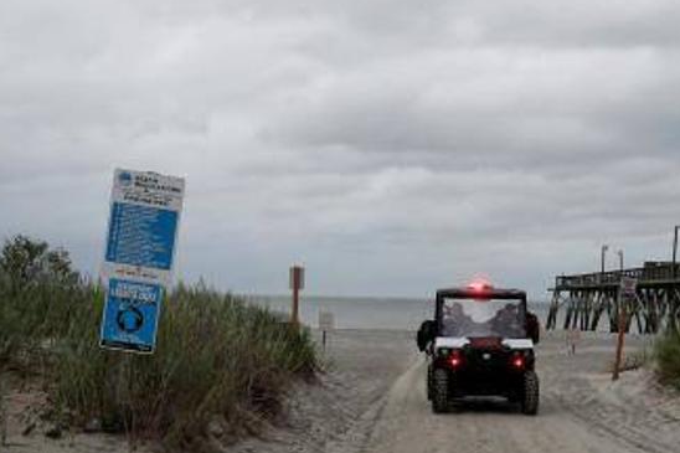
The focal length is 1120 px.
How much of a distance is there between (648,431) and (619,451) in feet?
5.90

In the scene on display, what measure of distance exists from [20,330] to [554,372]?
1415cm

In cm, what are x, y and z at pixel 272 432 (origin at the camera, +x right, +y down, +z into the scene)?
(-74, 231, 1264)

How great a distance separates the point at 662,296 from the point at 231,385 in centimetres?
3256

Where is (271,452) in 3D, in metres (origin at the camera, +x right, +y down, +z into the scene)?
(-0.69, 2.32, 11.54)

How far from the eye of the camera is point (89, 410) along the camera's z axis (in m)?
10.1

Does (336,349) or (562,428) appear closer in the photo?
(562,428)

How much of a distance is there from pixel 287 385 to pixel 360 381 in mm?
6482

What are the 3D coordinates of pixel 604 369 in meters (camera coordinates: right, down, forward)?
(5.65, 3.05, 23.34)

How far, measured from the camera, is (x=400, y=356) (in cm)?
3043

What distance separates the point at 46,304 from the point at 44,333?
50.5 inches

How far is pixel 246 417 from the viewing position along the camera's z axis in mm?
12212

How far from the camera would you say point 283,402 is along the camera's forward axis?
14137 mm

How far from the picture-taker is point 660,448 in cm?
1203

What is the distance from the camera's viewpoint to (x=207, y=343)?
12332mm

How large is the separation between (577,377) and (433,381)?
18.5 feet

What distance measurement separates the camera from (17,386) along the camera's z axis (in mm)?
10758

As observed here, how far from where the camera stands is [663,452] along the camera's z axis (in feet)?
38.4

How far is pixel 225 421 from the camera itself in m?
11.6
